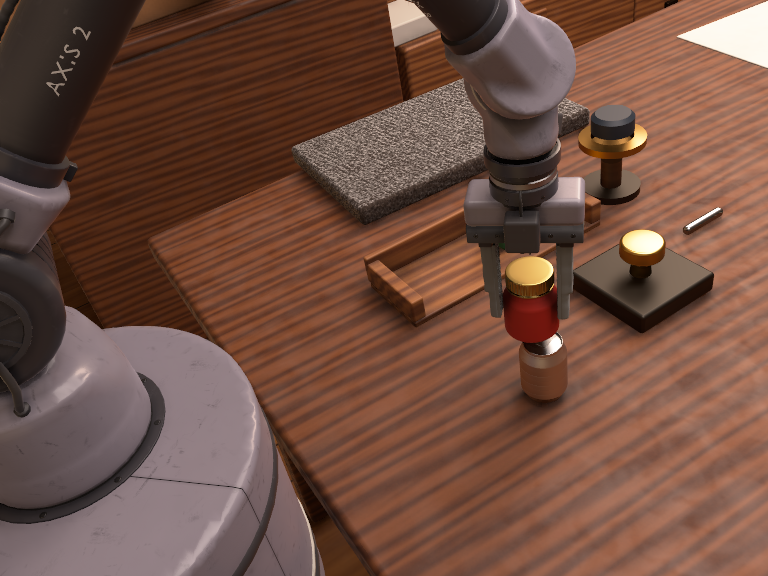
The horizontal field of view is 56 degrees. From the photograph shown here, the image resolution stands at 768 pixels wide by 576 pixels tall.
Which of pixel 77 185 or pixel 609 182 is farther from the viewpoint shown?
pixel 77 185

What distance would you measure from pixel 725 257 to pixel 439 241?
39.8 cm

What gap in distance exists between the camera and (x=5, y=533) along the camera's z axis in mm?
539

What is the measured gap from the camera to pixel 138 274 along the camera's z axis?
207.6 cm

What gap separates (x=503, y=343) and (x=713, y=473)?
11.50 inches

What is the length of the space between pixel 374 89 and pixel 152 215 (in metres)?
0.755

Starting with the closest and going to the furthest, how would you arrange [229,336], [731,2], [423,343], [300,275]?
[423,343]
[229,336]
[300,275]
[731,2]

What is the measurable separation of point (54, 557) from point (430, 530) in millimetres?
369

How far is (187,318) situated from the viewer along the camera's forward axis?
223.3 centimetres

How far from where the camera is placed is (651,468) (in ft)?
2.495

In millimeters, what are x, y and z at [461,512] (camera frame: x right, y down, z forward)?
(81, 234, 758)

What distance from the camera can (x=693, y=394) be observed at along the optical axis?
0.825 metres

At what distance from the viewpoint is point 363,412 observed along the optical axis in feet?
2.911

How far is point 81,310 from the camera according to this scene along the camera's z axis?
8.407 ft

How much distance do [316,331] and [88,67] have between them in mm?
616

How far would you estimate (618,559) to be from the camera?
690mm

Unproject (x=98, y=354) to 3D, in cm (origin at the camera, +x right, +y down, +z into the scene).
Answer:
(-21.8, 5.1, 55.5)

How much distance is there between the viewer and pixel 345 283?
1.093m

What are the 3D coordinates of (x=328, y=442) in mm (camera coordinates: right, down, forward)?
(-66, 183, 860)

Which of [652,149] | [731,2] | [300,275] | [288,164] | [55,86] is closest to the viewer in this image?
[55,86]

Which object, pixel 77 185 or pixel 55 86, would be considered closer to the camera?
pixel 55 86

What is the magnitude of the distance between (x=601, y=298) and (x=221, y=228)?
2.184ft

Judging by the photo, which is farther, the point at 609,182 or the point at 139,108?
the point at 139,108
